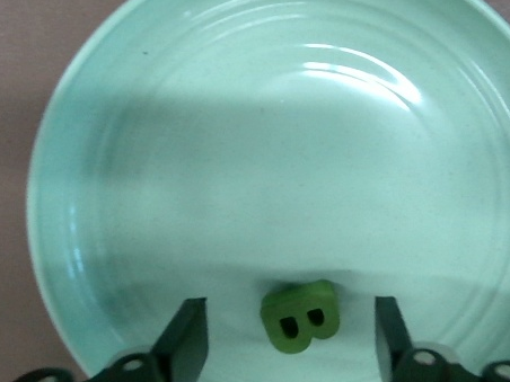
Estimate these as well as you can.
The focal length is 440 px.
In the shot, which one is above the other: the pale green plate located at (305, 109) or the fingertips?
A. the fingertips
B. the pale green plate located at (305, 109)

B

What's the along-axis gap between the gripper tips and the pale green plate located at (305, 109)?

1.4 centimeters

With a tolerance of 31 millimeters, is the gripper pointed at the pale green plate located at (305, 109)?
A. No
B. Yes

A

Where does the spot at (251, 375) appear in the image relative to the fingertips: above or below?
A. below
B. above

A

